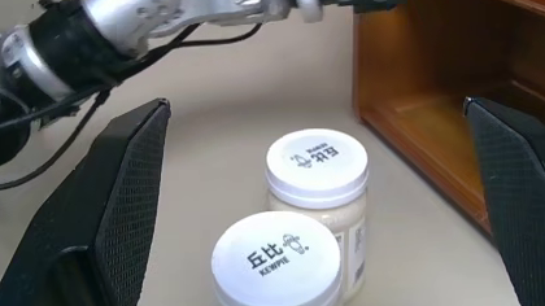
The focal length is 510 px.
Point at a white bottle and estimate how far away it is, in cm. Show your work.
Location: (275, 262)
Edge pixels: (214, 278), (340, 274)
Size in the image = sqrt((340 - 214)^2 + (278 - 274)^2) = 126 px
Actual size ≈ 5.3 cm
Depth = focal length * actual size / size in the image = 510 * 5.3 / 126 = 21.5 cm
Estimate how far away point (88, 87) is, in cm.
32.7
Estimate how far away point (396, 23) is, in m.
0.431
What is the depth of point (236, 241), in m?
0.231
